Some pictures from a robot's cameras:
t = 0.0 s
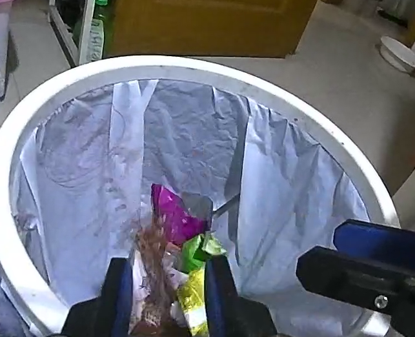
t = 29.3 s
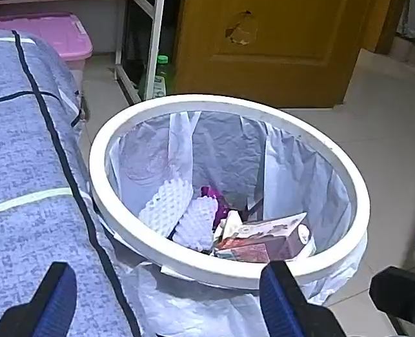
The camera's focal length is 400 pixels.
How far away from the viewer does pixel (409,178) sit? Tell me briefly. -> Estimated at 1.38 meters.
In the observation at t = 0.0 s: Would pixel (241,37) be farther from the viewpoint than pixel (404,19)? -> no
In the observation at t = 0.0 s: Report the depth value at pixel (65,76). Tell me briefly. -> Approximately 0.24 meters.
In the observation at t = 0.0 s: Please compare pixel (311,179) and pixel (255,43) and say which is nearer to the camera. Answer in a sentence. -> Pixel (311,179) is the nearer one.
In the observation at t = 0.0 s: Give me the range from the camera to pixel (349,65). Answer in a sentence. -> That's 1.80 meters.
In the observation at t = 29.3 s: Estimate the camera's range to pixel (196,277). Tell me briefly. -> 0.24 meters from the camera.
